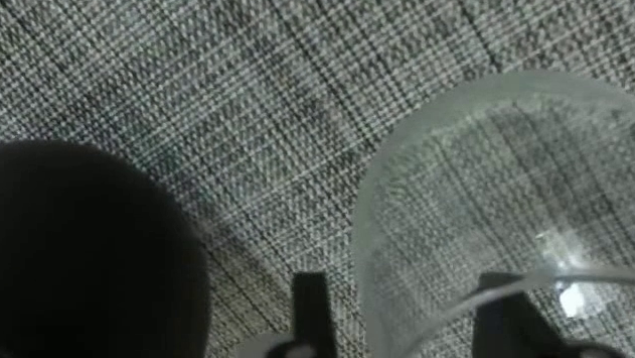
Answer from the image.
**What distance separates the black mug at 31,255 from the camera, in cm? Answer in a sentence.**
The estimated depth of the black mug at 31,255 from the camera is 17.5 cm.

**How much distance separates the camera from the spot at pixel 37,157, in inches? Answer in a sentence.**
The z-distance from the camera to the spot at pixel 37,157 is 8.2 in.

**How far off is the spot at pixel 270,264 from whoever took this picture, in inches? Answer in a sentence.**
From the lens, the spot at pixel 270,264 is about 10.4 in away.

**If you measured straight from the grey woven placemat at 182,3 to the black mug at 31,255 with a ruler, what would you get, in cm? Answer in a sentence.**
The distance separating the grey woven placemat at 182,3 and the black mug at 31,255 is roughly 9.2 cm.

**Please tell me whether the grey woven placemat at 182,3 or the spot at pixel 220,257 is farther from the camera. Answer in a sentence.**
Between the grey woven placemat at 182,3 and the spot at pixel 220,257, the greater distance from the camera belongs to the spot at pixel 220,257.

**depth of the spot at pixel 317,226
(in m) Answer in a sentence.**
The estimated depth of the spot at pixel 317,226 from the camera is 0.256 m.

